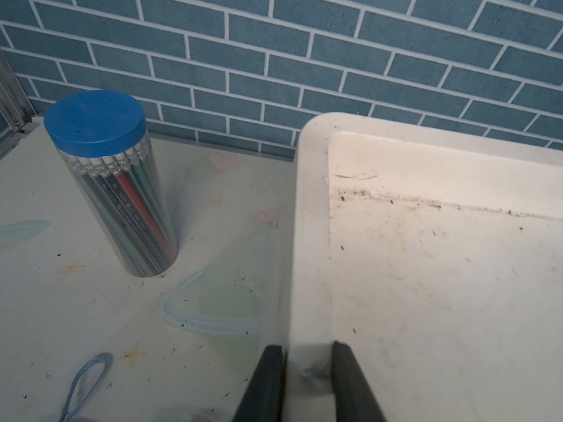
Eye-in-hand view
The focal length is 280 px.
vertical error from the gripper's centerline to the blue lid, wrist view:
up: 1.2 in
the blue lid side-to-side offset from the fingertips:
left: 6.4 in
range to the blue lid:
8.7 in
